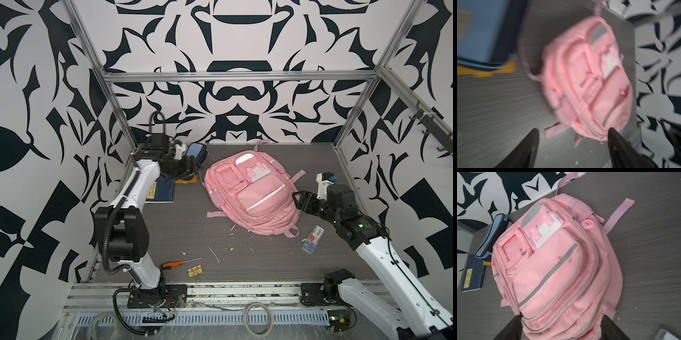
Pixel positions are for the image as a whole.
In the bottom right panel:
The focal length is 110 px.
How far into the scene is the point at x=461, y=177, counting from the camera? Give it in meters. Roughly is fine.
0.45 meters.

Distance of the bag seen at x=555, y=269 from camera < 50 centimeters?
Yes.

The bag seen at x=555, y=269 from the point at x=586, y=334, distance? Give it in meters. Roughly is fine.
0.13 meters.

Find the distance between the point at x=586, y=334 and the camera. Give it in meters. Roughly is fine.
0.21 meters.

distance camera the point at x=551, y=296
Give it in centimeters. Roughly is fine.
22 centimeters.

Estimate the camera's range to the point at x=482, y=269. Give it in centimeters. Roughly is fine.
50 centimeters.

